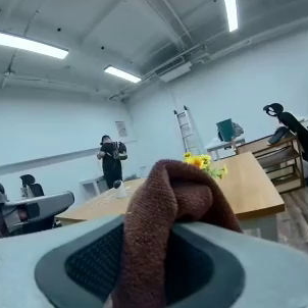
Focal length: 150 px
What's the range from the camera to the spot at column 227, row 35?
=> Approximately 3191 mm.
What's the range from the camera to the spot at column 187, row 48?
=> Approximately 3666 mm.
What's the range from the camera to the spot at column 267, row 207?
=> Approximately 357 mm.
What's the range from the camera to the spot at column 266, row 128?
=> Approximately 3550 mm.
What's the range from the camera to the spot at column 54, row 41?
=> Approximately 2018 mm.
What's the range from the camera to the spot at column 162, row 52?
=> Approximately 3803 mm.
